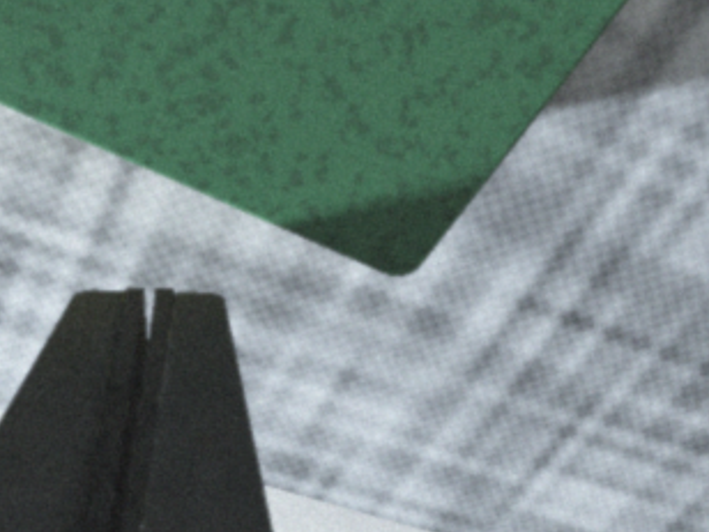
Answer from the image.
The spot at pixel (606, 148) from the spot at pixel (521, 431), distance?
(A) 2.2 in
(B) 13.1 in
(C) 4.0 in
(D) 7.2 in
A
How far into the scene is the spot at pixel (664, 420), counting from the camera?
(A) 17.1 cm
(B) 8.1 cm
A
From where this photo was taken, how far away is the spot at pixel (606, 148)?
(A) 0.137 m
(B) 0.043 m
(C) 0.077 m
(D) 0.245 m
A
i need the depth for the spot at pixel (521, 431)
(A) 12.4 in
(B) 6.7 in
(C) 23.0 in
B
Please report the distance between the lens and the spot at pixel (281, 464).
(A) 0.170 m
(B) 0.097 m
A
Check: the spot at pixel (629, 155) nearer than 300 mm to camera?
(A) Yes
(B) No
A
